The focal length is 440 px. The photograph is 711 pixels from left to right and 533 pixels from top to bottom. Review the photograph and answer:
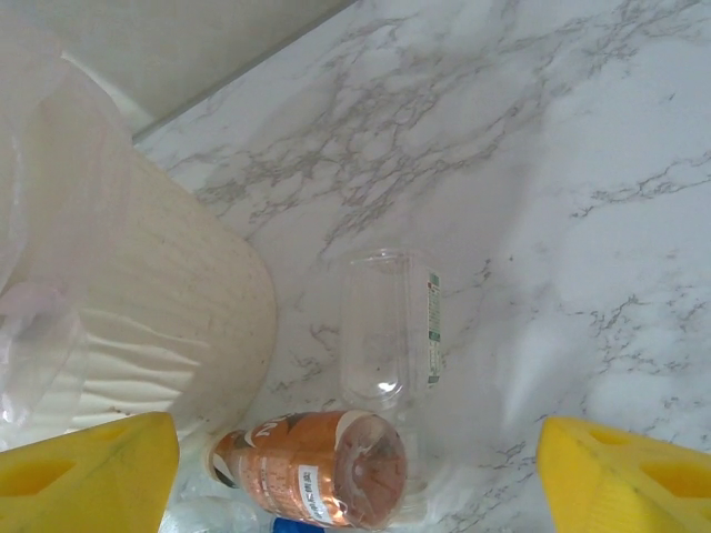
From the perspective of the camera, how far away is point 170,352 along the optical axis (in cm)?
25.4

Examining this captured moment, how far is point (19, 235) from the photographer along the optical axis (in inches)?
5.25

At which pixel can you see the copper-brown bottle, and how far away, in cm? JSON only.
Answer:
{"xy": [311, 465], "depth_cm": 20.6}

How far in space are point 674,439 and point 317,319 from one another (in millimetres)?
241

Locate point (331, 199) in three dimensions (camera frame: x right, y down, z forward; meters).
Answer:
(-0.021, -0.063, 0.390)

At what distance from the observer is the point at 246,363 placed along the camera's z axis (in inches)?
12.77

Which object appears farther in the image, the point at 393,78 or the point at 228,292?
the point at 393,78

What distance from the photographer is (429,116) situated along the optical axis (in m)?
0.382

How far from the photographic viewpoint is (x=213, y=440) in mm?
324

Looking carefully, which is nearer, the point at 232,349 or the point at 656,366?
the point at 656,366

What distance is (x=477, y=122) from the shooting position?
14.21 inches

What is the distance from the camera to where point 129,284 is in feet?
0.725

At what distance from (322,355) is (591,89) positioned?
29.1 centimetres

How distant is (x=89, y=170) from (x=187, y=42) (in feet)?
1.375

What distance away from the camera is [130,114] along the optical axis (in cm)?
54.7

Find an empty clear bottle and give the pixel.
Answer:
[389, 333]

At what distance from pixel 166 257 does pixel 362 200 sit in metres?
0.179

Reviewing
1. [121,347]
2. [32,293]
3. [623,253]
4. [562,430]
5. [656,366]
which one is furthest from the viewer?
[623,253]

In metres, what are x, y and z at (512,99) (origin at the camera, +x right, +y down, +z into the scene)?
(0.129, -0.140, 0.356)
